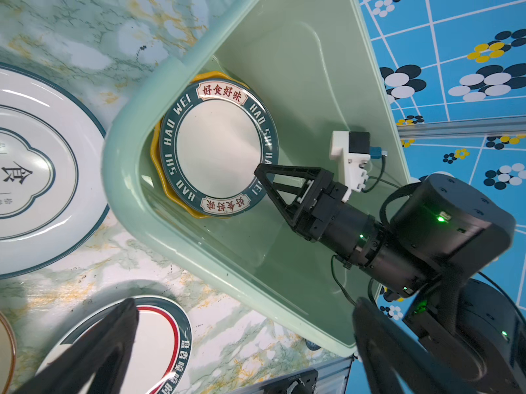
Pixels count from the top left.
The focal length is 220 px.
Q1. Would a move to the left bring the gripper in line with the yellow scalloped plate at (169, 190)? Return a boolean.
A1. True

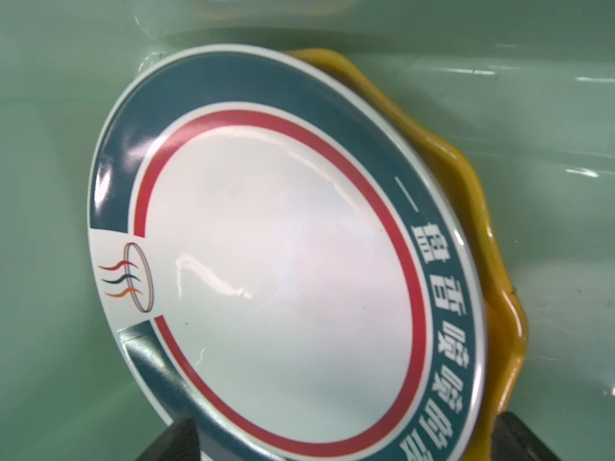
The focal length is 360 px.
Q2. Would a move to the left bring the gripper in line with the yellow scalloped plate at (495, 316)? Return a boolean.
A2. False

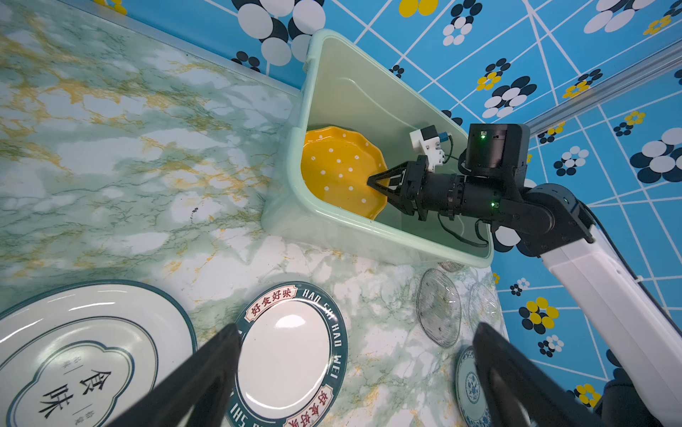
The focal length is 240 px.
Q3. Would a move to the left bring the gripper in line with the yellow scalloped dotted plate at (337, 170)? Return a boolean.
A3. True

